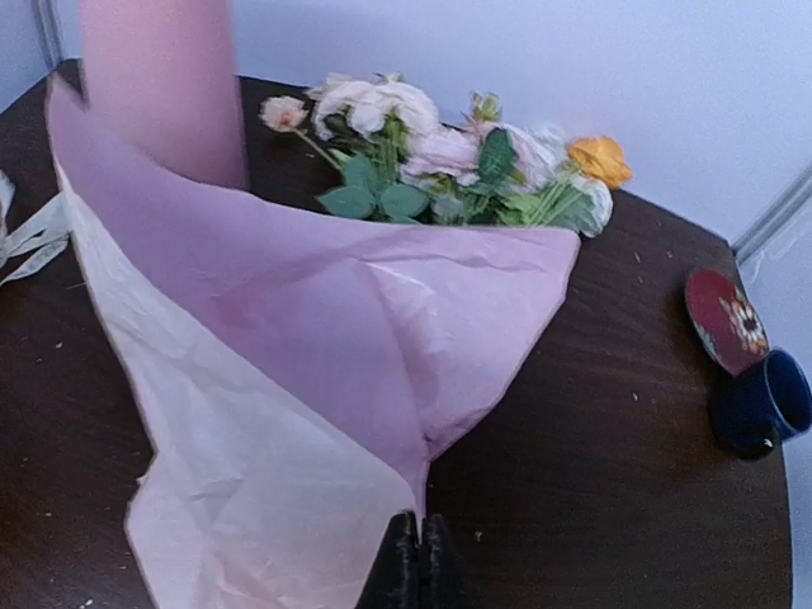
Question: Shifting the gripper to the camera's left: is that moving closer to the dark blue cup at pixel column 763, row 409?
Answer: no

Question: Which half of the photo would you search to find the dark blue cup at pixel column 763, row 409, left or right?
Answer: right

